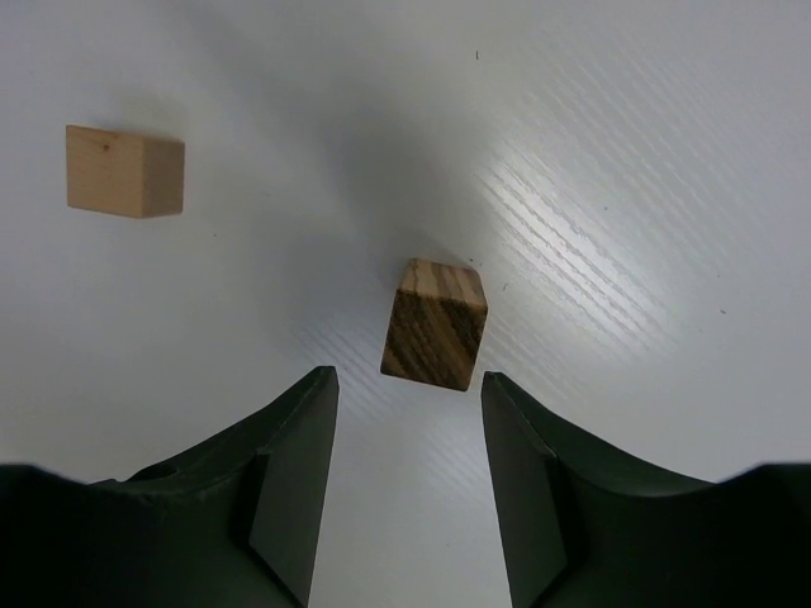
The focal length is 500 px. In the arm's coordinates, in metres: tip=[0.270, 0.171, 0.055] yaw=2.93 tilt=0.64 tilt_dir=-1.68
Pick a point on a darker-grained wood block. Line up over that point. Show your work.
Darker-grained wood block: at (440, 304)
Where the gripper would land: (407, 374)
Error right in the image ≈ 0.010 m
Error up in the image ≈ 0.023 m
Image right, in the arm's axes = (cos(yaw), sin(yaw)) = (cos(2.93), sin(2.93)) = (-0.978, 0.210)
Image up, in the arm's axes = (-sin(yaw), cos(yaw)) = (-0.210, -0.978)
Move = error right * image right + error up * image up = 0.010 * (-0.978, 0.210) + 0.023 * (-0.210, -0.978) = (-0.015, -0.020) m
Target = tip + move = (0.270, 0.171) + (-0.015, -0.020) = (0.255, 0.151) m
Length of the move = sqrt((-0.015)^2 + (-0.020)^2) = 0.025 m
Lined up before moving (within 0.02 m)? 0.025 >= 0.02, so no
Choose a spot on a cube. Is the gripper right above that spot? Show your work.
Cube: at (122, 174)
Where the gripper would land: (407, 374)
Error right in the image ≈ -0.105 m
Error up in the image ≈ 0.062 m
Image right, in the arm's axes = (cos(yaw), sin(yaw)) = (cos(2.93), sin(2.93)) = (-0.978, 0.210)
Image up, in the arm's axes = (-sin(yaw), cos(yaw)) = (-0.210, -0.978)
Move = error right * image right + error up * image up = -0.105 * (-0.978, 0.210) + 0.062 * (-0.210, -0.978) = (0.090, -0.083) m
Target = tip + move = (0.270, 0.171) + (0.090, -0.083) = (0.360, 0.088) m
Length of the move = sqrt(0.090^2 + (-0.083)^2) = 0.122 m
Lined up (within 0.02 m)? 0.122 >= 0.02, so no
